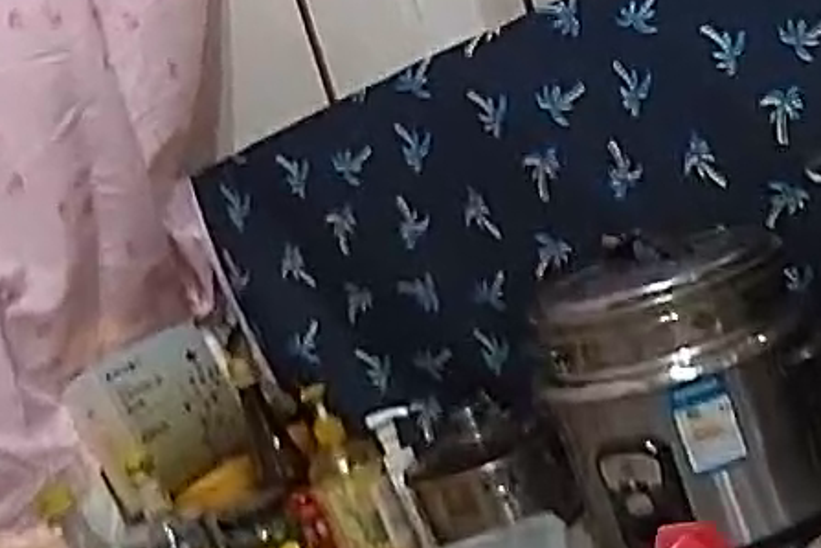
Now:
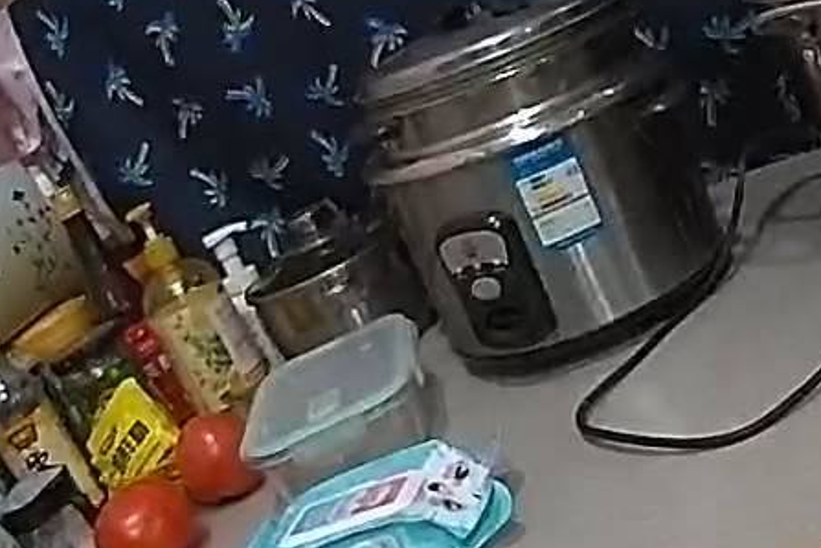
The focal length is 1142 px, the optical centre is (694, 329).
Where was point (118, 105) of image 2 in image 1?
[292, 283]
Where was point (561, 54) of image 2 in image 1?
[720, 301]
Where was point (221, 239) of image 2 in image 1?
[383, 421]
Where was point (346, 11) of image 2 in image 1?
[516, 225]
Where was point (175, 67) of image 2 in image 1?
[350, 256]
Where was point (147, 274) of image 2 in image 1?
[314, 448]
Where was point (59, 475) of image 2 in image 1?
out of view
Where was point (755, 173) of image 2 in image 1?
out of view
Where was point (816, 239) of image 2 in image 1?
out of view
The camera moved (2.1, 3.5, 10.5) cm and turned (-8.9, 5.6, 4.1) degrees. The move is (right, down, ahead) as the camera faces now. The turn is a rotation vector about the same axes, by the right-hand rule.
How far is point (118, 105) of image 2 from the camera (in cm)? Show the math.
In image 1: (292, 283)
Lens distortion: too large to triangulate
Depth ≈ 114.6 cm
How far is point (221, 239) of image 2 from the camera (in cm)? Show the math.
In image 1: (383, 421)
Lens distortion: too large to triangulate
Depth ≈ 110.9 cm
